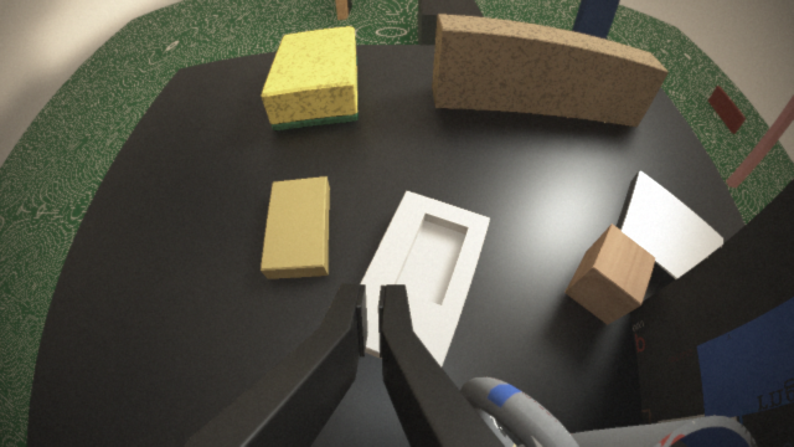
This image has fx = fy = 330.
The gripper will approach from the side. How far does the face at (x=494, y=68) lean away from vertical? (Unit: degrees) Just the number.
0
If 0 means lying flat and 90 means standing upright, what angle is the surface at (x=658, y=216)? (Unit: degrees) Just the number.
0
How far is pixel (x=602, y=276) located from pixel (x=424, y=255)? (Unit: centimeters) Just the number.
9.1
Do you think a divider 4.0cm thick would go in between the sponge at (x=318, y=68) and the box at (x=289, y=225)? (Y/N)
Y
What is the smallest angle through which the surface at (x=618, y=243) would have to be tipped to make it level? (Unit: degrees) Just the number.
0
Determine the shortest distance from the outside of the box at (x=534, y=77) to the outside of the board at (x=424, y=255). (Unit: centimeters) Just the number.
9.9
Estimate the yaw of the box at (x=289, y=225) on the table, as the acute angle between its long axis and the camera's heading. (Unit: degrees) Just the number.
5
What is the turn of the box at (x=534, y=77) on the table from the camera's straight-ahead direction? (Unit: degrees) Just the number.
90
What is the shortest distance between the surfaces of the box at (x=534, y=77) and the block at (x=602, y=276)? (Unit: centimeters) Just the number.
13.0
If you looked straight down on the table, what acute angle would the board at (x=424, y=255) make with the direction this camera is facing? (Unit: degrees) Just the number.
22
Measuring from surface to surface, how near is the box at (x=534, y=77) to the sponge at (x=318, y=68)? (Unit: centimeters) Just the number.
6.1
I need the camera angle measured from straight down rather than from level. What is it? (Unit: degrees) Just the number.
32
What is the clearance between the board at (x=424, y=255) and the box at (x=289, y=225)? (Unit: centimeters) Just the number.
2.2
